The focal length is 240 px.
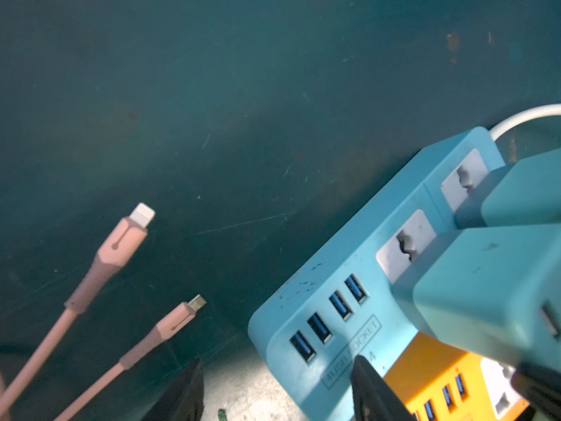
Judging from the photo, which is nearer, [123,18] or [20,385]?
[20,385]

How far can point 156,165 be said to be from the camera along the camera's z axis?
0.339 feet

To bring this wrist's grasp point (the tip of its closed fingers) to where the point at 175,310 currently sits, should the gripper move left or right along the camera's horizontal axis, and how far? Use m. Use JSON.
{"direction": "left", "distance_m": 0.044}

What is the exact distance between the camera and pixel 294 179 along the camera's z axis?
123mm

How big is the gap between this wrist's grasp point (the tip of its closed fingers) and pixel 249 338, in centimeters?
2.1

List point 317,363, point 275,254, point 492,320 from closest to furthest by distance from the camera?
point 492,320 → point 317,363 → point 275,254

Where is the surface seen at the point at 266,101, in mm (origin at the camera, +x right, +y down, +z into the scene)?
(-7, -50, 122)

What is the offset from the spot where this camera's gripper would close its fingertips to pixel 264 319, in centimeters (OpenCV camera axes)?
(-0.6, -1.2, 0.8)

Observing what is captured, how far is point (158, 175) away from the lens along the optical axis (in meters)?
0.103

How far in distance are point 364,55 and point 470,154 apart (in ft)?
0.255

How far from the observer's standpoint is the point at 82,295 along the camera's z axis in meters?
0.086

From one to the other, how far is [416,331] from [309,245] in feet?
0.196

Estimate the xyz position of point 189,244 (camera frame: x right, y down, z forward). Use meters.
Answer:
(-0.041, 0.015, 0.104)

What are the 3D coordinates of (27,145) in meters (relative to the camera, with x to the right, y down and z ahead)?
(-0.097, -0.023, 0.090)

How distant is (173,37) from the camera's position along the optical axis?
0.111m

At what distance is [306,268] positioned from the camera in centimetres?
11.5

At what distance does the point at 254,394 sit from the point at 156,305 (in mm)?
60

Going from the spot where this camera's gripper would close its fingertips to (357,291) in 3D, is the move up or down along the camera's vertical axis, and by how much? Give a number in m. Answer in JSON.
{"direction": "up", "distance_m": 0.025}

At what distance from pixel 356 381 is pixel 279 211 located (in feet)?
0.239

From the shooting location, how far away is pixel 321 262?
111 mm

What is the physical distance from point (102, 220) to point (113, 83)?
0.054m

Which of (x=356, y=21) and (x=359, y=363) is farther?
(x=356, y=21)

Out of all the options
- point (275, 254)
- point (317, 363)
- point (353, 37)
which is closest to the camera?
point (317, 363)

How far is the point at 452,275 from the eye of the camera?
3.29 inches

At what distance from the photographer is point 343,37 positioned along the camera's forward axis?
0.140 metres
